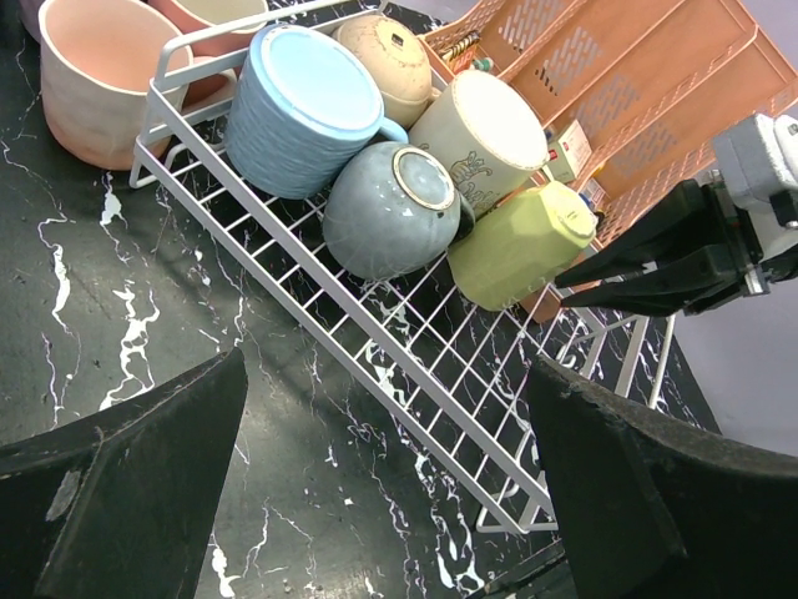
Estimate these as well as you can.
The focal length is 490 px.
Is 400mm more than the distance from the fingertips to the light blue mug located at (306, 111)?
(A) Yes
(B) No
A

How much further along its pointing direction must the tool tip go to reach the level of the cream mug located at (101, 44)?
(A) 1235mm
(B) 746mm
(C) 450mm
(D) 272mm
D

Which way should I jog the tool to line it up with the cream mug located at (101, 44), left or right?
(A) right
(B) left
B

